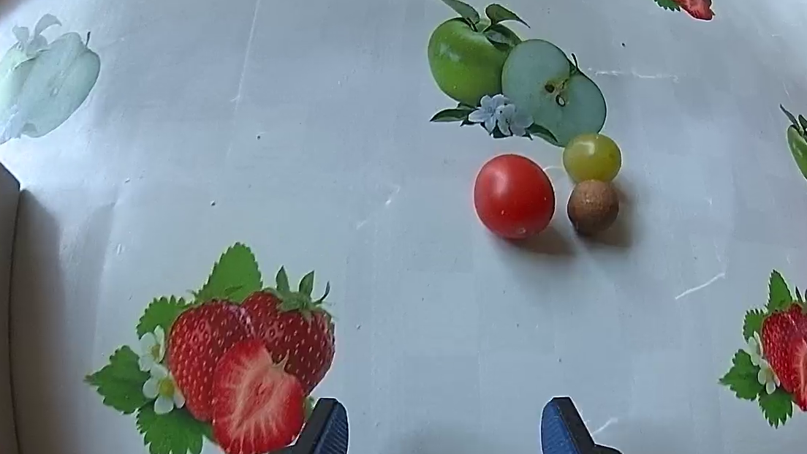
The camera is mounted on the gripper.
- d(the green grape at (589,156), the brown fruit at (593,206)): 23 mm
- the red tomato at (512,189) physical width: 29 mm
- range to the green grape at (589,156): 171 mm
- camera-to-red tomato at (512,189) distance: 155 mm
